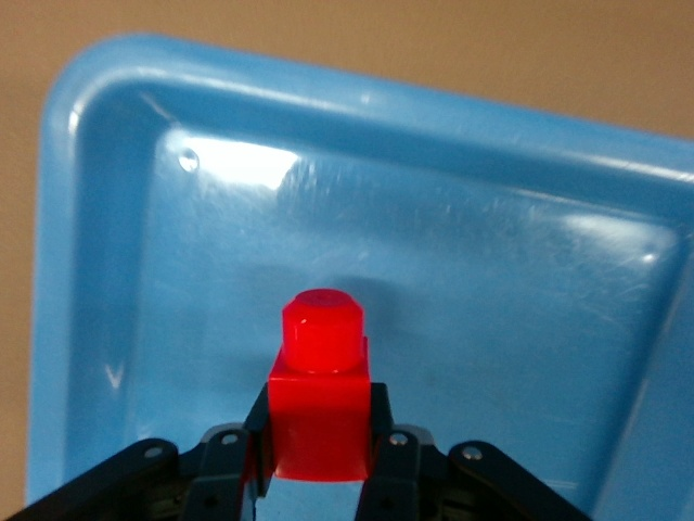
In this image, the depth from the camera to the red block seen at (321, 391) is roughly 12.8 centimeters.
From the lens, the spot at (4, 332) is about 18.5 centimeters away.
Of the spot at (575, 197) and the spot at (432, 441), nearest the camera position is the spot at (432, 441).
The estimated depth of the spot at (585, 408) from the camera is 18.0 centimeters.
